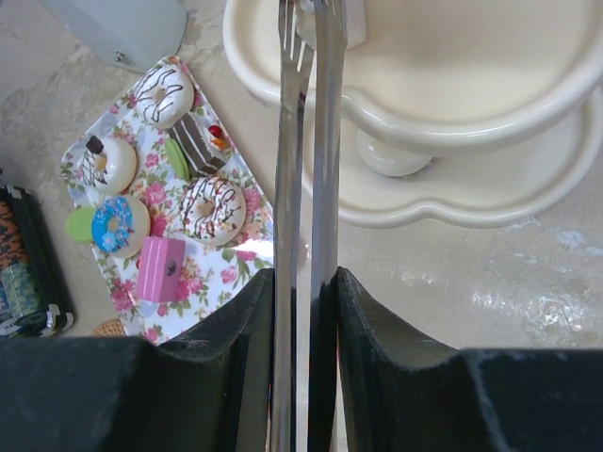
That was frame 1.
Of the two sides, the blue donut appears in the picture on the left.
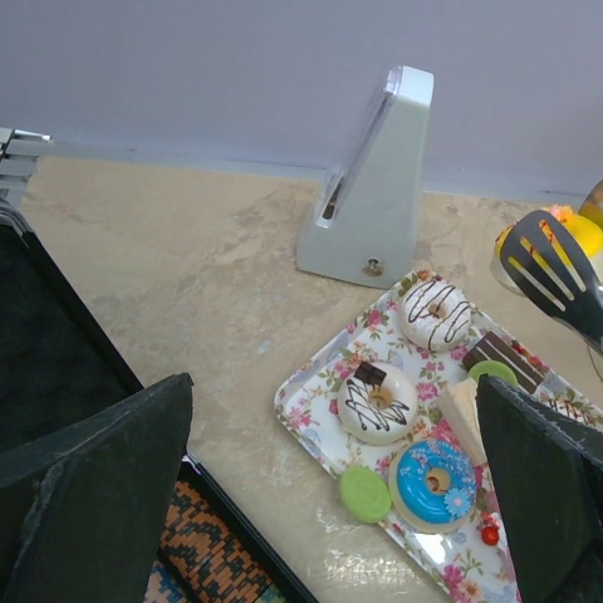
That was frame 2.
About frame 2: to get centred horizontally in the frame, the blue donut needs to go left.
